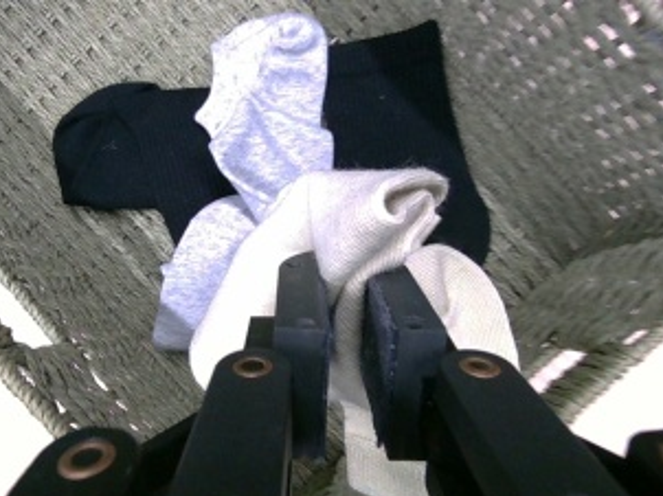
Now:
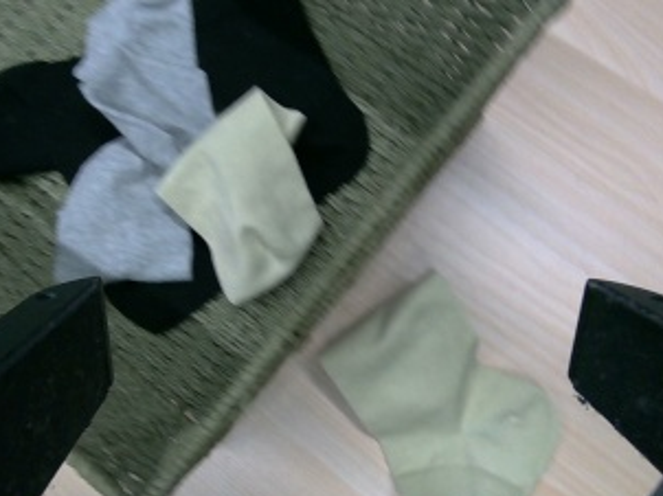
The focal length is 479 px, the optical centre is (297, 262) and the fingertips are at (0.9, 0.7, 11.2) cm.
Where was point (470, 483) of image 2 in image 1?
out of view
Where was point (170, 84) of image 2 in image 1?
[295, 145]
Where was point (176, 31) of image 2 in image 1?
[307, 82]
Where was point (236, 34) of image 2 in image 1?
[369, 92]
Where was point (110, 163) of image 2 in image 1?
[225, 229]
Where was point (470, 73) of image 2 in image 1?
[609, 188]
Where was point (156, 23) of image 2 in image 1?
[289, 70]
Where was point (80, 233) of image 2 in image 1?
[184, 297]
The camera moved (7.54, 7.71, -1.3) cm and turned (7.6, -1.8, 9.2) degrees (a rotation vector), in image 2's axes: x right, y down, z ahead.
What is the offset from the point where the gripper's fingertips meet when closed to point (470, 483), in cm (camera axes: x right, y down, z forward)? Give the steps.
Same point in image 1: out of view, so can't triangulate
Estimated depth: about 26.0 cm
Right of the camera: about 9.5 cm
Down from the camera: about 12.1 cm
From the fingertips = (right, down, depth) - fingertips = (9.5, 12.1, 26.0) - (0.9, 0.7, 11.2) = (8.6, 11.4, 14.8) cm
Between the fingers? no
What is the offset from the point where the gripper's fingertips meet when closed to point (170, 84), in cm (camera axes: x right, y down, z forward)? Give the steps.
Same point in image 1: (295, 145)
Lens distortion: small
Without the rotation = (295, 145) rotated by (-7.6, 1.8, -9.2) degrees = (297, 211)
Disparity in x = 297 - 170 = 127 px
Pixels from centre = 297 - 297 = 0 px
Depth = (focal length * move right - pixels from centre * move ahead) / disparity = (479 * 7.54 - 0 * (-1.3)) / 127 = (3611.66 - 0) / 127 = 3611.66 / 127 = 28.4 cm
Right of the camera: about -7.6 cm
Down from the camera: about -10.7 cm
From the fingertips = (right, down, depth) - fingertips = (-7.6, -10.7, 28.4) - (0.9, 0.7, 11.2) = (-8.5, -11.4, 17.2) cm
Between the fingers? no
